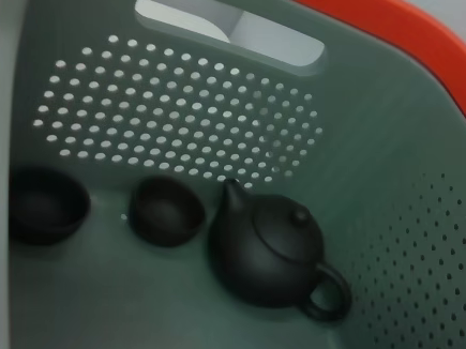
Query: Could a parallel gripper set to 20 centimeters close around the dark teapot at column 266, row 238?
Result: yes
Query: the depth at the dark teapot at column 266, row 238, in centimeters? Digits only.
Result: 40.8
